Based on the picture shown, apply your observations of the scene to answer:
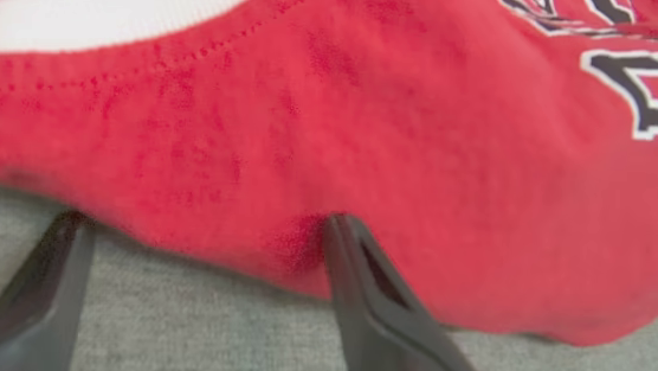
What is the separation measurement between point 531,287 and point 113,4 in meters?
0.111

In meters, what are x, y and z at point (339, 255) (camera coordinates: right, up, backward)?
(0.002, -0.012, -0.099)

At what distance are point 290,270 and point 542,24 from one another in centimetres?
9.0

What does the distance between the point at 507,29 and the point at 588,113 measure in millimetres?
30

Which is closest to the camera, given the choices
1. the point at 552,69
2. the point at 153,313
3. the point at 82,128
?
the point at 82,128

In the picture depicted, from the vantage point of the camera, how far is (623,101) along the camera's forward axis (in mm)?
155

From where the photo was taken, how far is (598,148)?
0.143 meters

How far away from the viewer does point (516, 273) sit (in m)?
0.139

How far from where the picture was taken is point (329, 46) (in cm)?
10.5

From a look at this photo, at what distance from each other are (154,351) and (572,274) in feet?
0.336

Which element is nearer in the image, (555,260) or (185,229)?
(185,229)

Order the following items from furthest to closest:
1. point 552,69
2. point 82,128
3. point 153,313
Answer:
1. point 552,69
2. point 153,313
3. point 82,128

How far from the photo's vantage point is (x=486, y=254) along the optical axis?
0.131 metres

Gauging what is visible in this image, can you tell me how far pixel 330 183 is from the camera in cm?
10.6

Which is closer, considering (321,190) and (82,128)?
(82,128)

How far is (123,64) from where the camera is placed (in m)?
0.085

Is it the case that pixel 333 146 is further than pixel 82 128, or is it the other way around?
pixel 333 146

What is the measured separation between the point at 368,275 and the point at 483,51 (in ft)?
0.169

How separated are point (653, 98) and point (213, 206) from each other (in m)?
0.121

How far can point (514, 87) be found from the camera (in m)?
0.122

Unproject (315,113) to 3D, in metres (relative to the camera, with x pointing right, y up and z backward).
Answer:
(-0.002, 0.012, -0.103)

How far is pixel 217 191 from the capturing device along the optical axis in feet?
0.314

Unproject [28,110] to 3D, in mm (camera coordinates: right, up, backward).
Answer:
(-43, 11, -78)
